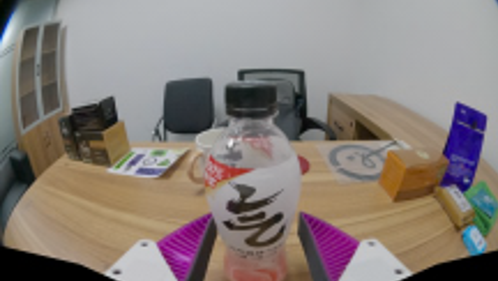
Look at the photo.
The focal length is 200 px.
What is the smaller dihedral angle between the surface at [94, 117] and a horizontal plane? 89 deg
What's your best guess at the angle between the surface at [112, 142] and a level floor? 87 deg
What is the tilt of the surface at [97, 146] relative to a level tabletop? 89 deg
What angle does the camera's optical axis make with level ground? 24 deg
